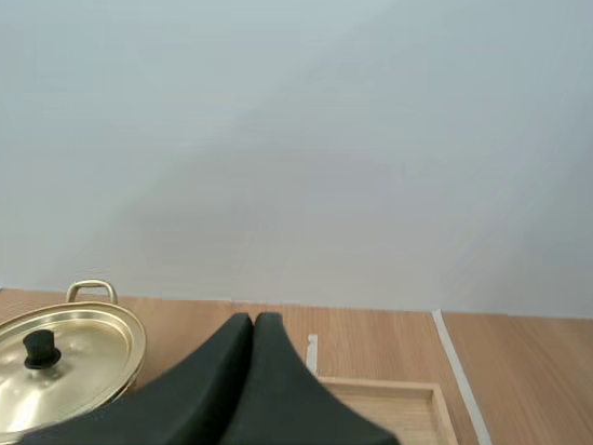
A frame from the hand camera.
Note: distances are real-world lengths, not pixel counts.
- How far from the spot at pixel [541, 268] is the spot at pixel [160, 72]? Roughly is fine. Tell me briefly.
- roughly 51 cm
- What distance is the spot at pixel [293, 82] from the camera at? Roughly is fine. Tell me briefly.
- Roughly 45 cm.
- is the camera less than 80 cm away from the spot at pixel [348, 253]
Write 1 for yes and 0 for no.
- 1
